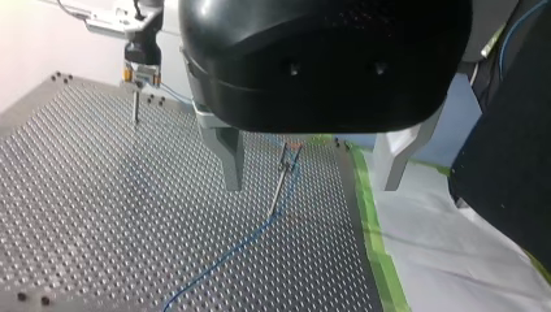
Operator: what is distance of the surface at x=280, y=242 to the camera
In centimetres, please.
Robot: 73.3 centimetres
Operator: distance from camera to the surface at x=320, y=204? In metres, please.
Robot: 0.864 metres
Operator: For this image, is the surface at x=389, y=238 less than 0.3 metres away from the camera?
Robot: no
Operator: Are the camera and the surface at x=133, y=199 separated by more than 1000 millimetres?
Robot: no
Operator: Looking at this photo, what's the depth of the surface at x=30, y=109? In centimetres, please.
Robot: 87.3 centimetres
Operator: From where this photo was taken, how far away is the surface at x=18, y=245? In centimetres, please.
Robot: 58.5 centimetres
